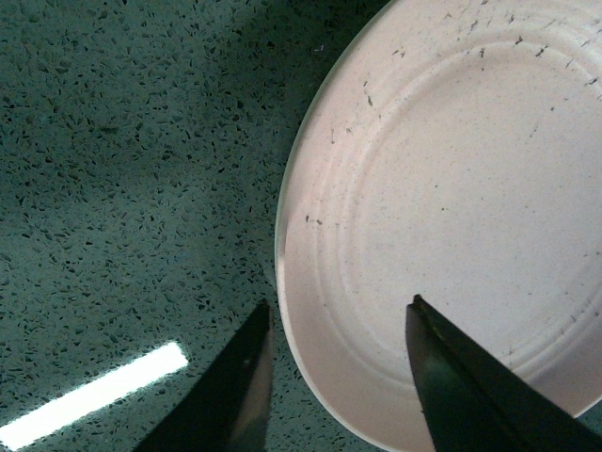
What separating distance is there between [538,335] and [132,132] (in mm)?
226

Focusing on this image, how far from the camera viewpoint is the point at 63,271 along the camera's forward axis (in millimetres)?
146

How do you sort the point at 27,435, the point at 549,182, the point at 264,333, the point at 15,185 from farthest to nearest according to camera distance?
the point at 549,182
the point at 27,435
the point at 15,185
the point at 264,333

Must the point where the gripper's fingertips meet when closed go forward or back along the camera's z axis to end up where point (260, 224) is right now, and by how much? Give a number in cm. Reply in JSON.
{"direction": "forward", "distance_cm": 5.9}

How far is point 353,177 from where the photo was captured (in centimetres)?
15.4

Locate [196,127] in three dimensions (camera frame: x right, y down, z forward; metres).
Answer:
(-0.040, -0.040, 0.144)

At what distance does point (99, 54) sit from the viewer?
0.130m

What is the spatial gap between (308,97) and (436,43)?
5.2 centimetres

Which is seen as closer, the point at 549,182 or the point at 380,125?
the point at 380,125

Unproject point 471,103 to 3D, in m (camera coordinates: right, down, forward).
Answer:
(0.073, -0.055, 0.158)

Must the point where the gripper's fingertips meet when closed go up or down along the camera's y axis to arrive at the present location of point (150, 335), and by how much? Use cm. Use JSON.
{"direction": "down", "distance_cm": 2.3}

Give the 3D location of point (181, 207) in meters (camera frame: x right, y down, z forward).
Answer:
(-0.048, -0.010, 0.151)

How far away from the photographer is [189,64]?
0.138 meters

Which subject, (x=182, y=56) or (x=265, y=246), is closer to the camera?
(x=182, y=56)

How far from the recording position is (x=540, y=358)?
0.207 metres

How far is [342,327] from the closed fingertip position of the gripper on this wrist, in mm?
71

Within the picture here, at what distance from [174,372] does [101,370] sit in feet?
0.099

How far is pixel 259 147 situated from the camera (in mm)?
152

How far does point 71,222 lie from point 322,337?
0.358 ft

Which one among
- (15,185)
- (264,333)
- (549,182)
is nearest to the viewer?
(264,333)

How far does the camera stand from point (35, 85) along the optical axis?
0.127 m

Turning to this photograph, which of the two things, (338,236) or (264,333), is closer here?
(264,333)

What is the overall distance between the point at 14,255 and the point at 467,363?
0.513ft

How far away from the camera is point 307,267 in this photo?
0.498 ft

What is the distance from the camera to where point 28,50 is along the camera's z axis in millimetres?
124

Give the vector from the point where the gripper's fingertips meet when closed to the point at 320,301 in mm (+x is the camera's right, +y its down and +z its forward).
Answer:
(-1, 8, 58)
